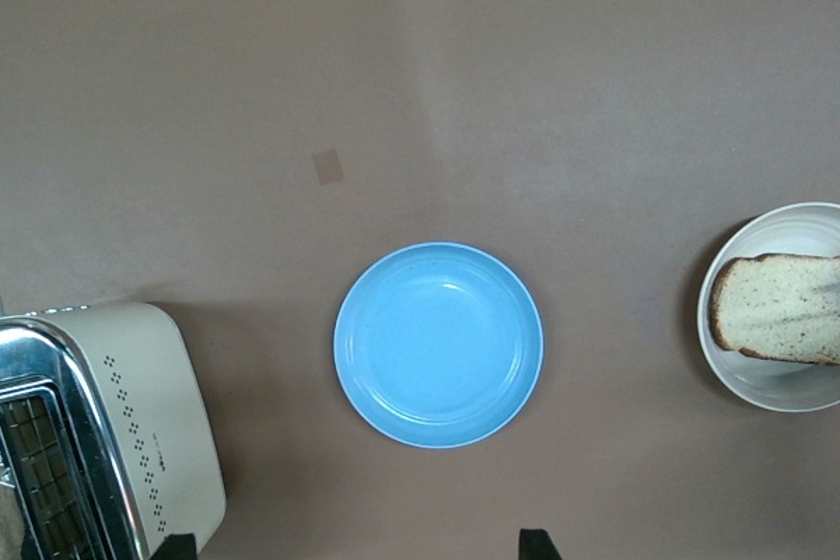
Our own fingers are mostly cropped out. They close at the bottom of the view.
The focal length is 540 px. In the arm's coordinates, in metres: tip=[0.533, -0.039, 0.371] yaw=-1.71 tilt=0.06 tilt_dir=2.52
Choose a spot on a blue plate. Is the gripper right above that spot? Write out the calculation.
Blue plate: at (440, 339)
Going straight down, the gripper lands at: (397, 346)
Error right in the picture ≈ 0.042 m
Error up in the picture ≈ 0.006 m
Picture right, in the arm's axes = (cos(yaw), sin(yaw)) = (cos(-1.71), sin(-1.71)) = (-0.139, -0.990)
Picture up, in the arm's axes = (-sin(yaw), cos(yaw)) = (0.990, -0.139)
Move = error right × picture right + error up × picture up = 0.042 × (-0.139, -0.990) + 0.006 × (0.990, -0.139) = (0.000, -0.042) m
Goal = tip + move = (0.533, -0.039) + (0.000, -0.042) = (0.533, -0.081) m
Length of the move = √(0.000² + (-0.042)²) = 0.042 m
Lined up (within 0.02 m)? 0.042 ≥ 0.02, so no
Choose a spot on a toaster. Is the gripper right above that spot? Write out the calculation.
Toaster: at (81, 398)
Going straight down, the gripper lands at: (397, 346)
Error right in the picture ≈ -0.209 m
Error up in the picture ≈ -0.004 m
Picture right, in the arm's axes = (cos(yaw), sin(yaw)) = (cos(-1.71), sin(-1.71)) = (-0.139, -0.990)
Picture up, in the arm's axes = (-sin(yaw), cos(yaw)) = (0.990, -0.139)
Move = error right × picture right + error up × picture up = -0.209 × (-0.139, -0.990) + (-0.004) × (0.990, -0.139) = (0.025, 0.207) m
Goal = tip + move = (0.533, -0.039) + (0.025, 0.207) = (0.558, 0.168) m
Length of the move = √(0.025² + 0.207²) = 0.209 m
Lined up (within 0.02 m)? 0.209 ≥ 0.02, so no
